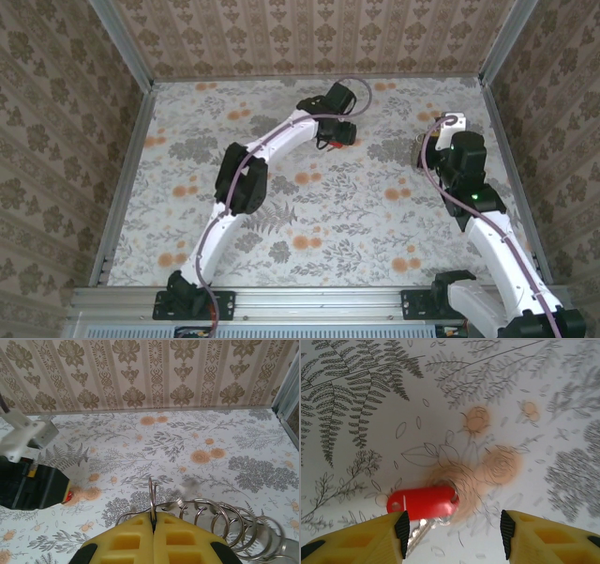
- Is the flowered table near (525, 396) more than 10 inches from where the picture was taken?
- No
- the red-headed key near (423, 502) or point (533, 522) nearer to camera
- Point (533, 522) is closer to the camera.
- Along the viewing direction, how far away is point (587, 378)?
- The camera is 6.0 inches from point (587, 378).
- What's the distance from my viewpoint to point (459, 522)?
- Maybe 5.3 inches.
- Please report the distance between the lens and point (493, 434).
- 5.5 inches, roughly.
